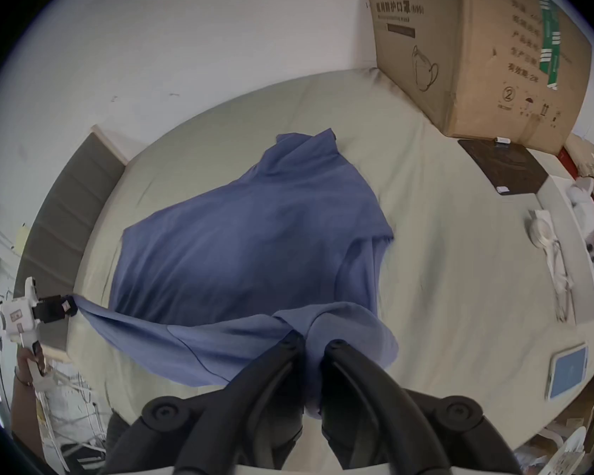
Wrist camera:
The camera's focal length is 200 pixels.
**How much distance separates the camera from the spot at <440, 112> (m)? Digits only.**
0.320

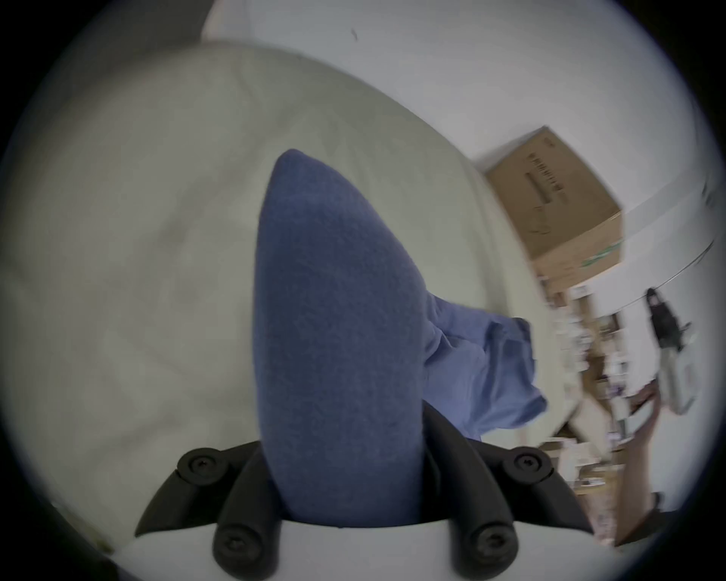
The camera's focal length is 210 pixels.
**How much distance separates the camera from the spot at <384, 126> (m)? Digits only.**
0.403

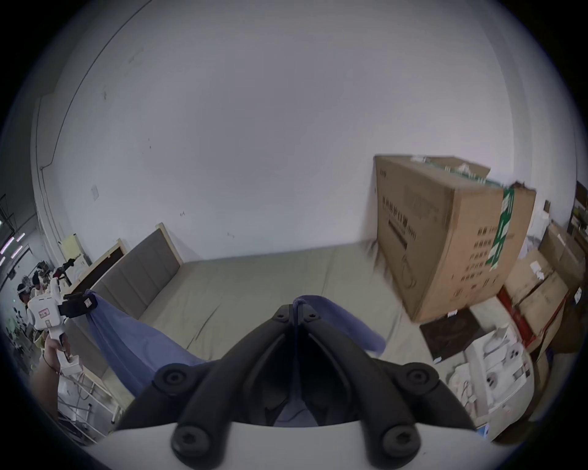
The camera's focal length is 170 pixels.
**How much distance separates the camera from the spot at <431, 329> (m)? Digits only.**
0.443

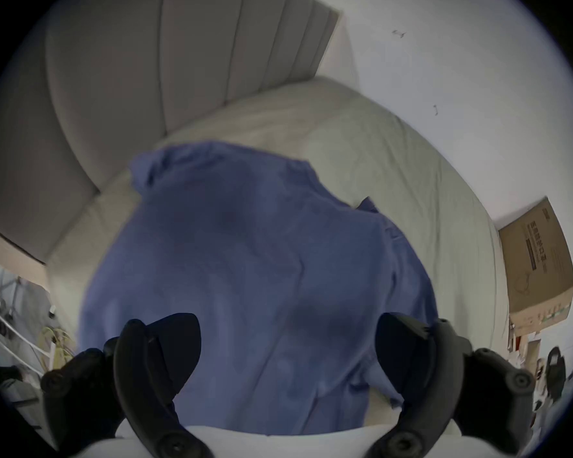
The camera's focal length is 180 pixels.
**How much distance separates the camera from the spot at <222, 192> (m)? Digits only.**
0.217

